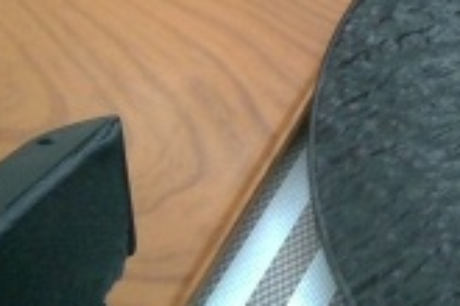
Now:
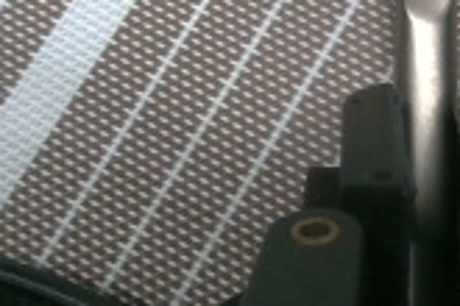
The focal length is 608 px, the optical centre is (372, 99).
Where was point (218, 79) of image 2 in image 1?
out of view
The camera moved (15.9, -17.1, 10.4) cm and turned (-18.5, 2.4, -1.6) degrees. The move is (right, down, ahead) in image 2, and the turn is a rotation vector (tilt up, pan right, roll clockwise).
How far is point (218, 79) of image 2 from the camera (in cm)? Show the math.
In image 1: out of view, so can't triangulate
Estimated depth ≈ 11.5 cm
